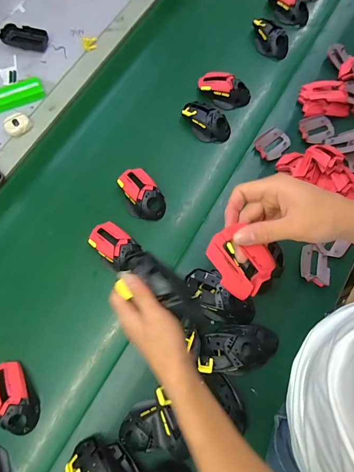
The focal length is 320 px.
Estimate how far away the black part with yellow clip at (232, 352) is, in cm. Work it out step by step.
Edges: (199, 351), (278, 348)
Actual span ~ 13.7 cm
Apparent span = sqrt((278 - 199)**2 + (351 - 348)**2) = 79 px
Depth = focal length * actual span / apparent span = 320 * 13.7 / 79 = 55.5 cm
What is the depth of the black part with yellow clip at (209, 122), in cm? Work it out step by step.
Edges: (182, 117), (225, 117)
Actual span ~ 9.6 cm
Apparent span = 225 - 182 = 43 px
Depth = focal length * actual span / apparent span = 320 * 9.6 / 43 = 71.4 cm
